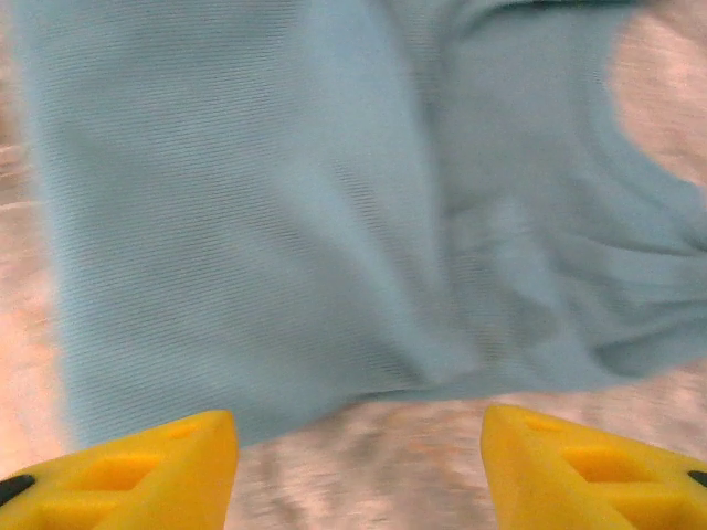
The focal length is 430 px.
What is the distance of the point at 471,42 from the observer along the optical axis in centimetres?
21.8

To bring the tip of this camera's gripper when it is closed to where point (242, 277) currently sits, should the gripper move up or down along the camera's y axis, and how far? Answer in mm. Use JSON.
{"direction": "up", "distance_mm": 31}

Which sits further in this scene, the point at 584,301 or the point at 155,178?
the point at 584,301

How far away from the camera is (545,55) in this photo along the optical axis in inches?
8.85

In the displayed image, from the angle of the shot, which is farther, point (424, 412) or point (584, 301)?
point (584, 301)

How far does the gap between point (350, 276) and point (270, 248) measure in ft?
0.115

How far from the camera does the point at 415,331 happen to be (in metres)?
0.181

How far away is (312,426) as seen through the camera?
167 millimetres

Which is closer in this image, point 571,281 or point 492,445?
point 492,445

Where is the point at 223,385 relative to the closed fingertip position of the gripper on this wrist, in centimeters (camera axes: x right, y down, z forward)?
(-4.8, 0.8, 6.0)

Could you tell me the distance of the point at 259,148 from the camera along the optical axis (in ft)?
0.593

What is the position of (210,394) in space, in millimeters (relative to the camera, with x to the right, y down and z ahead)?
(-51, 46, 151)

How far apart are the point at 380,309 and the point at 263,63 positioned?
118mm

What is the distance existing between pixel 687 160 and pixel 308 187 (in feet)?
0.667

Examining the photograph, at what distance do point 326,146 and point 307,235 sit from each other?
41mm

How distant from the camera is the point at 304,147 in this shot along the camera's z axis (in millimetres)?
186

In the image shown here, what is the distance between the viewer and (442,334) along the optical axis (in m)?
0.183

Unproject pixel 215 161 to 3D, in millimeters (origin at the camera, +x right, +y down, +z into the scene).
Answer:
(-56, -42, 173)

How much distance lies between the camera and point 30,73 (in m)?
0.161

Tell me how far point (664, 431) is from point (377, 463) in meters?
0.134

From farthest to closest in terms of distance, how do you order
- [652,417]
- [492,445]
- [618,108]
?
1. [618,108]
2. [652,417]
3. [492,445]

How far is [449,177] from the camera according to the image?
0.655 feet

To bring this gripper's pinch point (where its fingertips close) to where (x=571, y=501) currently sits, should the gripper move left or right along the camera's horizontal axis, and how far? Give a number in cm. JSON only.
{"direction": "right", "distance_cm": 2.9}

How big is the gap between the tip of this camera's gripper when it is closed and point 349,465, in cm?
8.4

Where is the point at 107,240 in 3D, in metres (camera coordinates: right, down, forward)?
(-0.087, -0.009, 0.150)

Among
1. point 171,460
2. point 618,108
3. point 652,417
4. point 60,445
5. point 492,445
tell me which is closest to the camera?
point 171,460

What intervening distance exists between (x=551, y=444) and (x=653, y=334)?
0.558ft
